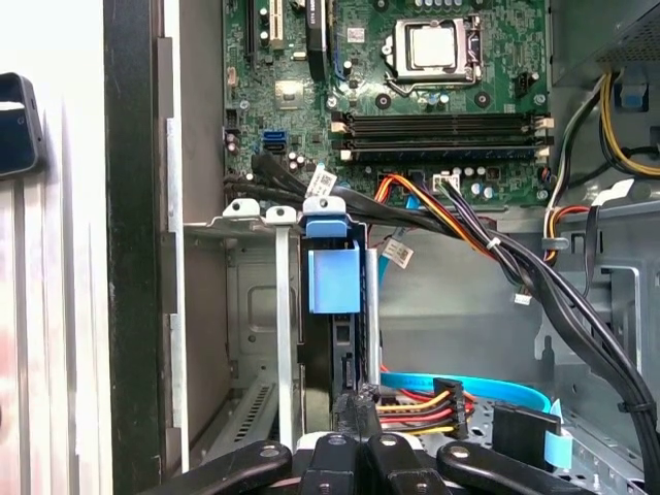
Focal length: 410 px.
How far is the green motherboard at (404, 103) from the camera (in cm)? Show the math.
Physical size ≈ 24.5 cm
Opposite edges: (226, 103), (548, 103)
Apparent size = 548 − 226 = 322 px
Distance = focal length × physical size ÷ apparent size = 410 × 24.5 ÷ 322 = 31.2 cm
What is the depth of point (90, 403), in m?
0.328
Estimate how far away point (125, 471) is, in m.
0.152
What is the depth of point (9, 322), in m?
0.328
